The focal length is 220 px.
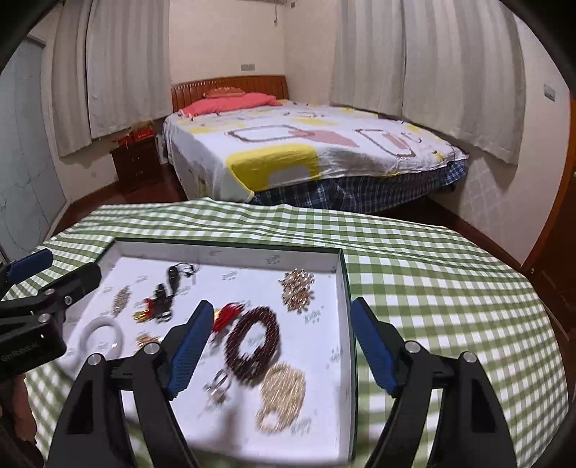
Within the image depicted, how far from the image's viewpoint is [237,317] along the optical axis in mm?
211

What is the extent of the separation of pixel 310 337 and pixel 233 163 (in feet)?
1.161

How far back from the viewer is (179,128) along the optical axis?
103.3 centimetres

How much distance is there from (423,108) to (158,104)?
2305mm

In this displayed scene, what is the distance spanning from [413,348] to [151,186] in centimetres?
223.6

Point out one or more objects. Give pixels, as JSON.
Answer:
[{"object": "dark bead bracelet", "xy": [254, 344]}]

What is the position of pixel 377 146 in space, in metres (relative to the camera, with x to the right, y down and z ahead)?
(0.339, -0.354, 0.661)

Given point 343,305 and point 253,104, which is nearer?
point 343,305

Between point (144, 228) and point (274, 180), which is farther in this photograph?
point (274, 180)

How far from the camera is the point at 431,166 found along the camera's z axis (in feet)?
2.532

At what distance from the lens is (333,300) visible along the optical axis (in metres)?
0.226

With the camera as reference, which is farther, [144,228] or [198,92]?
[198,92]

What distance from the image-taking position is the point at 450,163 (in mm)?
889

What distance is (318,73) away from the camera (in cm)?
176.4

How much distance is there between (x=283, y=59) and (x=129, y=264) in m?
2.975

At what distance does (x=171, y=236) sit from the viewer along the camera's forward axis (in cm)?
31.5

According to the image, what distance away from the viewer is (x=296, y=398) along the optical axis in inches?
5.44

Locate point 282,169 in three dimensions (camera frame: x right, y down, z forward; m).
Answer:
(0.004, -0.169, 0.459)
